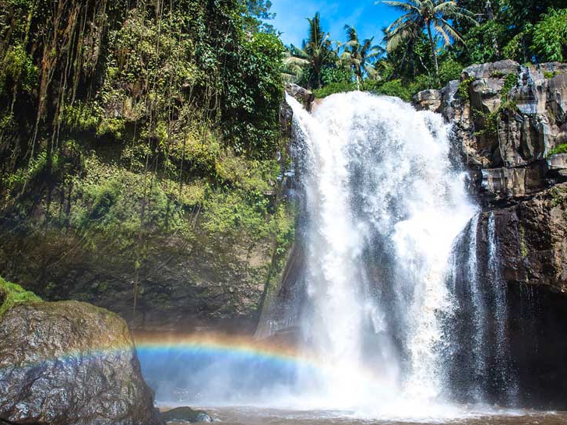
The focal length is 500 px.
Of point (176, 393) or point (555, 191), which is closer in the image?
point (555, 191)

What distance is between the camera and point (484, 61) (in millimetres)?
26344

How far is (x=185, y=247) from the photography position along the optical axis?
41.0 ft

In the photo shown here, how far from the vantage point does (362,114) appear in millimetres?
18049

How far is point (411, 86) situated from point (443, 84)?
101 inches

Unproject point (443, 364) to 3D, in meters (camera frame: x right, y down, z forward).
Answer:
(4.09, 3.89, 12.86)

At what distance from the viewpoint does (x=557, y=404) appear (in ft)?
41.7

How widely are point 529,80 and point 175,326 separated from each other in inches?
573

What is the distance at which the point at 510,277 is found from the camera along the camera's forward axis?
40.1ft

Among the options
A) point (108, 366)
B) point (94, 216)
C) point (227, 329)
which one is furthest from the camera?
point (227, 329)

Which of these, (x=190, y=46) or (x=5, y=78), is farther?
(x=190, y=46)

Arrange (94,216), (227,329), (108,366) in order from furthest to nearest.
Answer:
(227,329) > (94,216) > (108,366)

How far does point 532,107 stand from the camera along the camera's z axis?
17074 millimetres

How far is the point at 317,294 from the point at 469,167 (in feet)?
25.3

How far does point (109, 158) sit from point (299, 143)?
6.14 m

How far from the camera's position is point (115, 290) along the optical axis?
12.2 meters

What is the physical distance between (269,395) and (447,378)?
4.97 meters

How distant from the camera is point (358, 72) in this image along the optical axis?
1487 inches

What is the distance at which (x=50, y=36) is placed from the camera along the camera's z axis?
35.1 feet

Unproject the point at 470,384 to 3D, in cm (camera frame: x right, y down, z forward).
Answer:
(473, 435, 1275)

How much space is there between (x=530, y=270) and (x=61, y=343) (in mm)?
10188

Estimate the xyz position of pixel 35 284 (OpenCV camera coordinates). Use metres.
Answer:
(-5.50, 1.60, 11.14)

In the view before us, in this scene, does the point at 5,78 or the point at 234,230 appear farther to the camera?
the point at 234,230
